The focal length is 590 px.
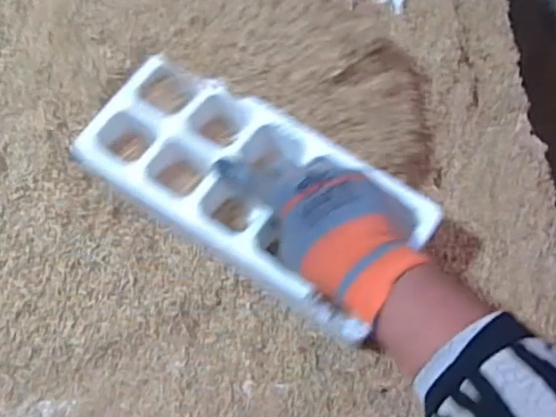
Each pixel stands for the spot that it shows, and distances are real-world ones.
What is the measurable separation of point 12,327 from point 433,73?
1.551 ft

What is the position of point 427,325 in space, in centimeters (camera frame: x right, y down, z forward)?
(9.8, 7.7, 38.6)

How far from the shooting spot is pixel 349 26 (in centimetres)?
52.1

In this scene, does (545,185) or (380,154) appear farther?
(545,185)

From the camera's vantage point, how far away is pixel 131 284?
535 mm

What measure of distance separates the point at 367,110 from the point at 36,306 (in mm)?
343

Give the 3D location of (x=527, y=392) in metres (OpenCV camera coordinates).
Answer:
(0.136, 0.101, 0.322)

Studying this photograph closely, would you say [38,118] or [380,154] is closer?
[380,154]

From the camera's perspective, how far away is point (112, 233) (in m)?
0.550

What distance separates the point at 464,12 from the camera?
0.671m

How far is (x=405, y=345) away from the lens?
387 mm

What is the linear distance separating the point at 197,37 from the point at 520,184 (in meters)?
0.341

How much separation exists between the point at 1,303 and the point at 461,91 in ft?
1.628

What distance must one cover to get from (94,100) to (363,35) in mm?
255

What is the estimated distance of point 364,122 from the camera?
520 millimetres

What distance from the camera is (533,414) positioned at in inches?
12.38

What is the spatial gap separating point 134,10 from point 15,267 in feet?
0.854

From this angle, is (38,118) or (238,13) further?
(38,118)

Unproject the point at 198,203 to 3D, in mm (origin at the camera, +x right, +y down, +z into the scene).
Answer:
(-65, -4, 482)

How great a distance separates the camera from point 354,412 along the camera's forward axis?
50.5cm

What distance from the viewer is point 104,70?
0.544 m
